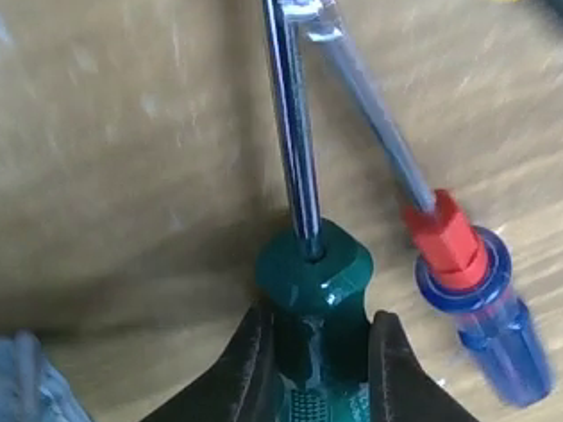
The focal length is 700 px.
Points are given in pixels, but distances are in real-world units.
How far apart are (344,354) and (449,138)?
0.046 meters

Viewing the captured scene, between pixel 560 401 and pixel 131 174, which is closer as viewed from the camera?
pixel 131 174

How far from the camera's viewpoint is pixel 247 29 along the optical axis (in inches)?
4.09

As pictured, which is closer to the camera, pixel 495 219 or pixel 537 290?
pixel 495 219

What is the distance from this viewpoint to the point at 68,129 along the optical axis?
0.109 meters

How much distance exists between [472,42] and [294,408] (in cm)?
7.9

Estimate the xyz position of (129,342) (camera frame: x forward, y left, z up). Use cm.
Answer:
(15.0, 3.1, -2.8)

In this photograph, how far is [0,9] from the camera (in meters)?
0.093

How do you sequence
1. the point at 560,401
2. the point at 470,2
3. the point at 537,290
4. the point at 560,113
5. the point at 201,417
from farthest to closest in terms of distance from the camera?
1. the point at 560,401
2. the point at 537,290
3. the point at 560,113
4. the point at 470,2
5. the point at 201,417

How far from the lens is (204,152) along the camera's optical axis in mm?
119

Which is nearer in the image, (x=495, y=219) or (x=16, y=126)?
(x=16, y=126)

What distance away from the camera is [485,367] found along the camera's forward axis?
17.4 cm

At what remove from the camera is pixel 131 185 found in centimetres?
12.0

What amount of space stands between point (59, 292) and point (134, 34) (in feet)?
0.181

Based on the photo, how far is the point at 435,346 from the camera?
19.0 centimetres

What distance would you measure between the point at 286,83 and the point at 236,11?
1.2 centimetres

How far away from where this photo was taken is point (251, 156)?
4.81 inches

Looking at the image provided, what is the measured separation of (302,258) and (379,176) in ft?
0.074

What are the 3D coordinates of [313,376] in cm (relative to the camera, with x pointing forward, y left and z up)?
(13.5, -0.6, -3.2)

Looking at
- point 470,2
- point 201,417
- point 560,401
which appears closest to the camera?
point 201,417

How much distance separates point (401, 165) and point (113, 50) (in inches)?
2.09

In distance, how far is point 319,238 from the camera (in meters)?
0.125

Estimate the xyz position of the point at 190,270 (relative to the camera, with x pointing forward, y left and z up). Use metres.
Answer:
(0.139, 0.017, -0.012)
